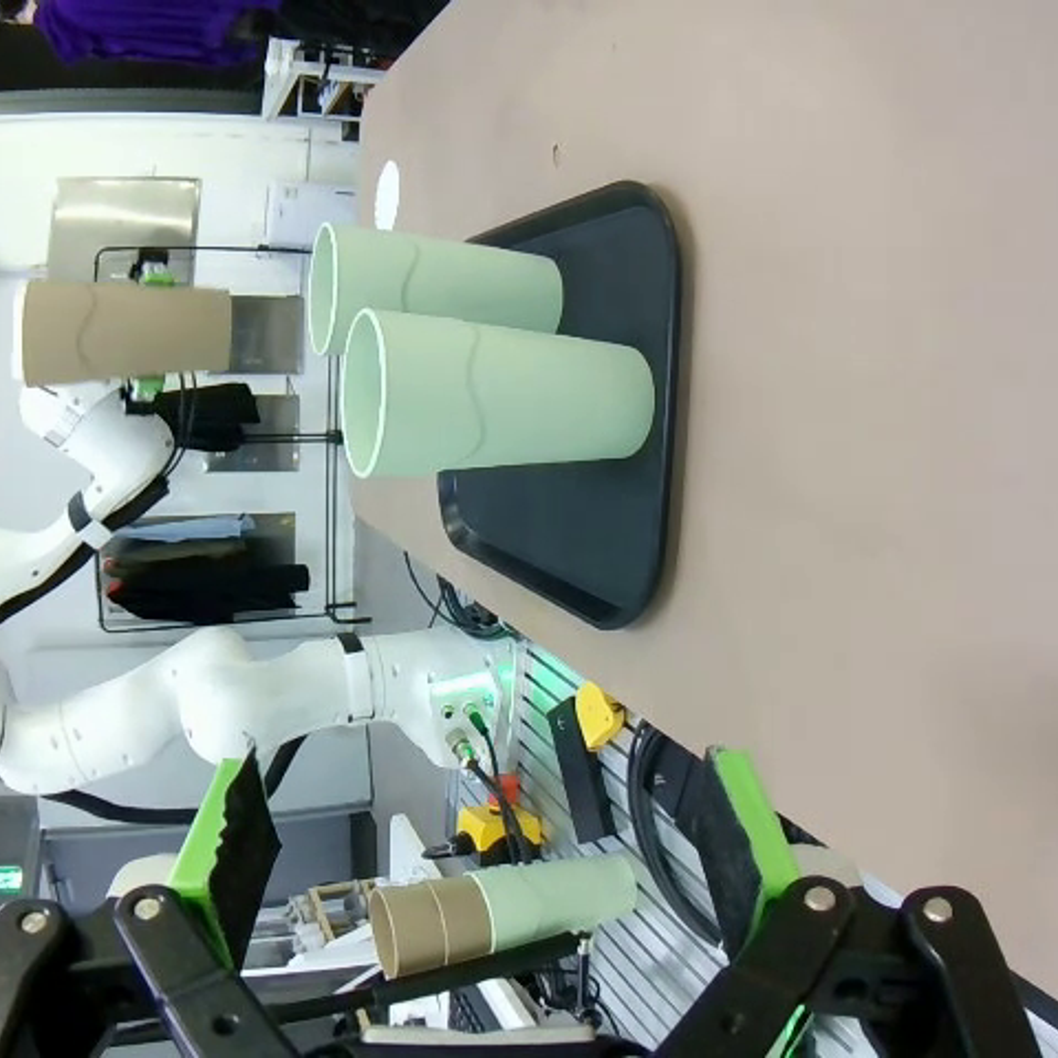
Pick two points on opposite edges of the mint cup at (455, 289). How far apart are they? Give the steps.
Physical size ≈ 17.2 cm
Endpoints: (307, 289), (560, 289)
Size in pixels = 560 - 307 = 253 px
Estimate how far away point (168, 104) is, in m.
3.772
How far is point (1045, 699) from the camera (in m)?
0.221
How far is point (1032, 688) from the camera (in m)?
0.226
